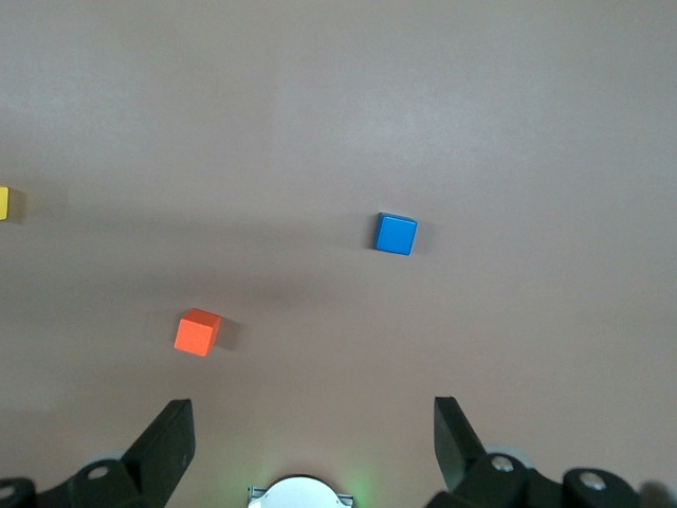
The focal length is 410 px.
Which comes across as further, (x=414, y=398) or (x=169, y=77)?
(x=414, y=398)

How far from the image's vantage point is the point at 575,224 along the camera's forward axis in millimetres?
624

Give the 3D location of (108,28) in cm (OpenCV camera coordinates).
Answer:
(-32.5, -31.8, 56.6)

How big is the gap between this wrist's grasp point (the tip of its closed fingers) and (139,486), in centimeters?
7.0

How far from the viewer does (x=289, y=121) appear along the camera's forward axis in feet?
1.948

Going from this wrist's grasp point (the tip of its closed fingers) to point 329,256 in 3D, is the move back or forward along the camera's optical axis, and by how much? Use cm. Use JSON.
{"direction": "forward", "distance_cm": 47.1}

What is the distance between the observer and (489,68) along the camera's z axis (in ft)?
1.896

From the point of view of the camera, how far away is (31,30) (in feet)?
1.857

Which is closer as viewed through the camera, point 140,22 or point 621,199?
point 140,22

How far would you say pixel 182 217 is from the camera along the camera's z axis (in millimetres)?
622

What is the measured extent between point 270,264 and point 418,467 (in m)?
0.441

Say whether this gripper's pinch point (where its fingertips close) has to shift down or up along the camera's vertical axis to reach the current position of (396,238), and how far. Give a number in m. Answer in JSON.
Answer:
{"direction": "up", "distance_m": 0.084}

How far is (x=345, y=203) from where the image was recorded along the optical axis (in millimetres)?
619

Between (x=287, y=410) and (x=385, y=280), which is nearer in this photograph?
(x=385, y=280)

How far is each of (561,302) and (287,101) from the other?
526mm

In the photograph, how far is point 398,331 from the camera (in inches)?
26.00

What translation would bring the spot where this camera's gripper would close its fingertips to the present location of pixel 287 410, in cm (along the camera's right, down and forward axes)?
(-8.0, 20.1, 52.6)

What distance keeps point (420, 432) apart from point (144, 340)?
0.487m

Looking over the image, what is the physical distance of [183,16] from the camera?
56.3 cm

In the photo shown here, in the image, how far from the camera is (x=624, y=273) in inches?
25.19

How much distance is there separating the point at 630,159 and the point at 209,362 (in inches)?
28.54

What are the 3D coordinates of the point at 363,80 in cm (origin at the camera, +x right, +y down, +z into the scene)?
(3.2, -24.9, 58.2)

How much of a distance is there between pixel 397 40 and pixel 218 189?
33.5cm

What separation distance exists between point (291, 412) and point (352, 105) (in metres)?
0.502

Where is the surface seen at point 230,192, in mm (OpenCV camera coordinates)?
(-167, -96, 615)
